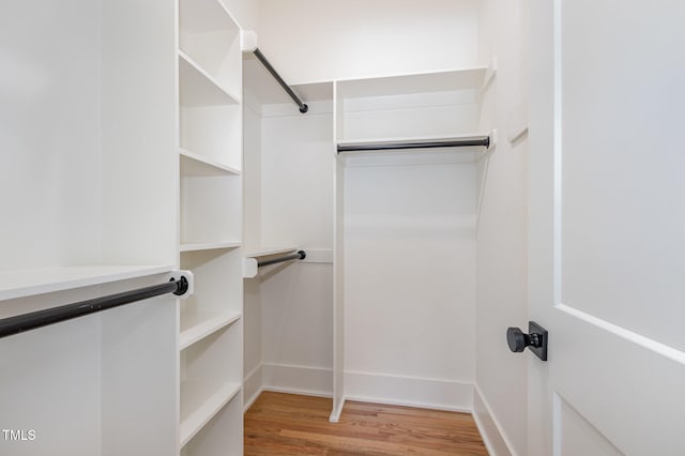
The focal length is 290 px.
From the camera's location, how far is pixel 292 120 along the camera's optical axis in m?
2.11

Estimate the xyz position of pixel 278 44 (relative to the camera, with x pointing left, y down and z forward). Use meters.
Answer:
(0.47, -1.34, 2.13)

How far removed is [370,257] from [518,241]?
100 cm

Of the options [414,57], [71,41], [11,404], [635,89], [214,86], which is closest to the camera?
[635,89]

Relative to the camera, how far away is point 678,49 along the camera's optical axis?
372 mm

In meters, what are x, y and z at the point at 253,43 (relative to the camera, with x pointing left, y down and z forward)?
(0.42, -0.86, 1.36)

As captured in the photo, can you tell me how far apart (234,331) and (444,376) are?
4.62ft

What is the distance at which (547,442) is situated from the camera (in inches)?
25.2

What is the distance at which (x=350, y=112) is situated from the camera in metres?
2.04

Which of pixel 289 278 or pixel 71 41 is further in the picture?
pixel 289 278

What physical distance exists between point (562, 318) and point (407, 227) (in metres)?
1.41

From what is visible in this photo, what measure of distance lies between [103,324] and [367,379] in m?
1.58

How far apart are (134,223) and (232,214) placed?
16.6 inches

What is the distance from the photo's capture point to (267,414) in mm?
1853

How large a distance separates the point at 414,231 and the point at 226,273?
4.00 feet

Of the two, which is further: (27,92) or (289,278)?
(289,278)

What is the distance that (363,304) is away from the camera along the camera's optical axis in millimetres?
2037

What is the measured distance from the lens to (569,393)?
22.1 inches

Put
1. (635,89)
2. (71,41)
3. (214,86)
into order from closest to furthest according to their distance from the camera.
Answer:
(635,89), (71,41), (214,86)

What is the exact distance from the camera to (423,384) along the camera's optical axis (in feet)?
6.37

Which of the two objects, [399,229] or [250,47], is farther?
[399,229]

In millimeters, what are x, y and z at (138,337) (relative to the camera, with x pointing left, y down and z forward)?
(688, 370, 983)

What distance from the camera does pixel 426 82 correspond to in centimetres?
178
